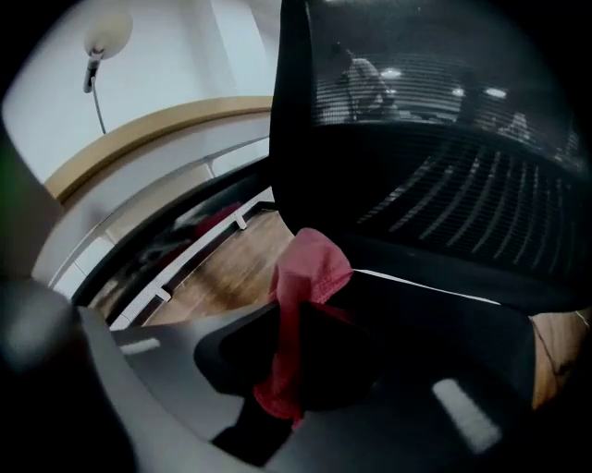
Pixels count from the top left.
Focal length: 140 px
<question>Camera distance of the point at x=255, y=237? (in cm)</question>
<answer>116.5</answer>
<question>Need to know the nearer one: the point at x=243, y=124 or the point at x=332, y=103.</question>
<answer>point at x=332, y=103</answer>
<question>I need to know: is the point at x=361, y=109 over 4cm from the camera?</question>
<answer>Yes</answer>
<question>Distance of the point at x=319, y=105 from the lens? (in cm)</question>
<answer>9.2</answer>
